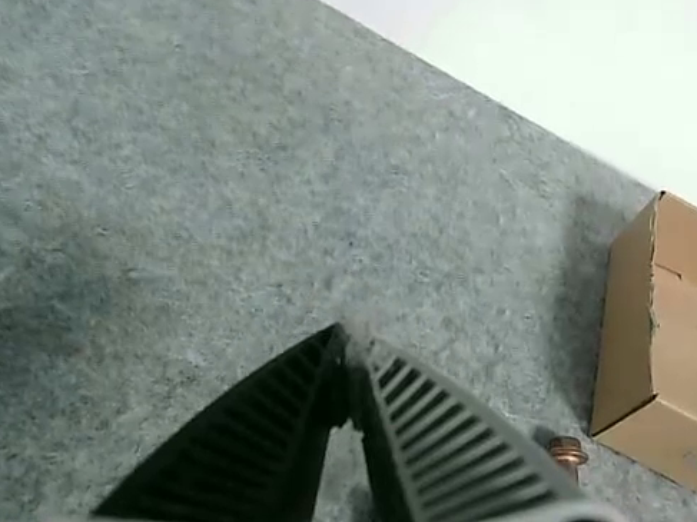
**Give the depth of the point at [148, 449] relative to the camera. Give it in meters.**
0.253

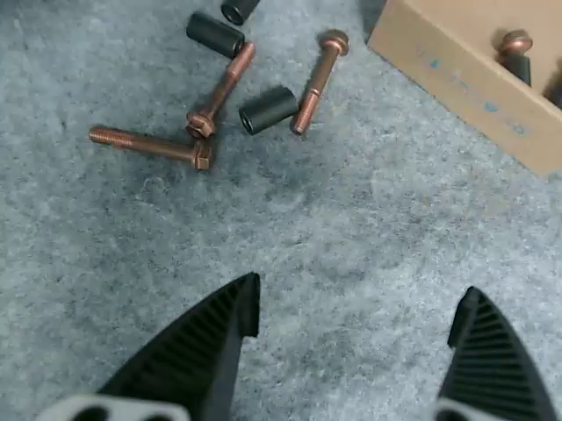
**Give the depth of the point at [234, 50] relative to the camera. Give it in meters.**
0.253

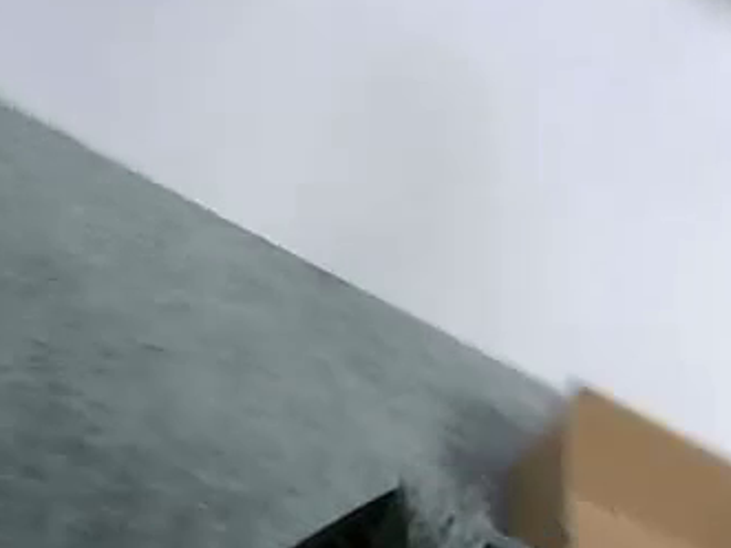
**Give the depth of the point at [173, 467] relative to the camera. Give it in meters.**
0.348

